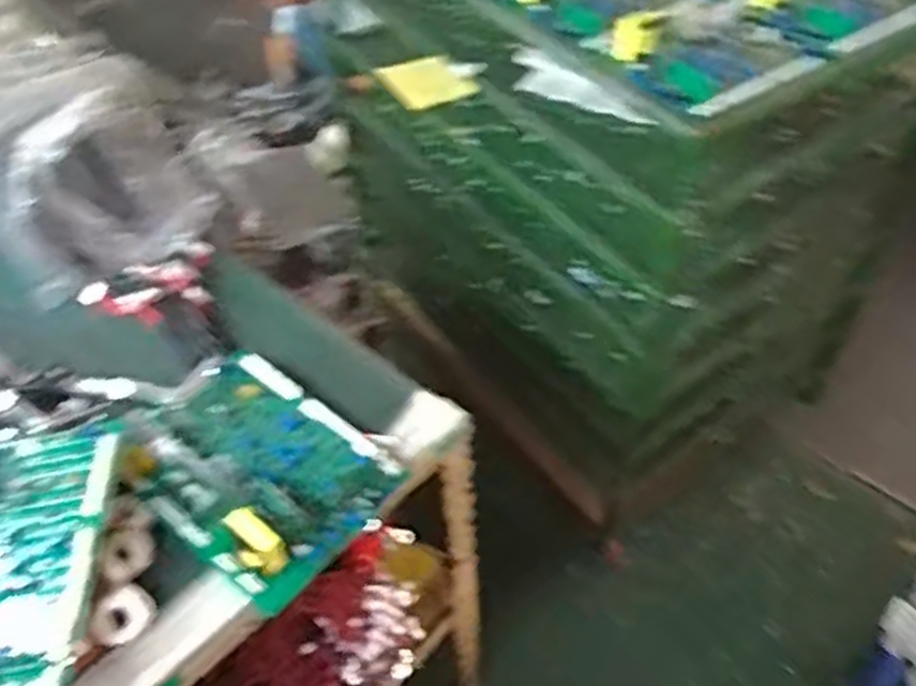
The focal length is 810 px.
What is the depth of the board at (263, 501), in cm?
75.4
